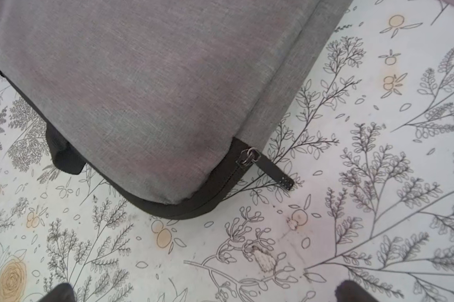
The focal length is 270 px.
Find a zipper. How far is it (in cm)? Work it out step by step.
Position in the image: (250, 157)
Endpoints: (241, 153), (294, 181)
Apparent size = √((294 − 241)² + (181 − 153)²) = 60 px
Physical size ≈ 3.9 cm
Depth = focal length × physical size / apparent size = 270 × 3.9 / 60 = 17.6 cm
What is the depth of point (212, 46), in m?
0.181
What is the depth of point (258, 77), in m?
0.167
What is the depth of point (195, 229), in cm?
18.8
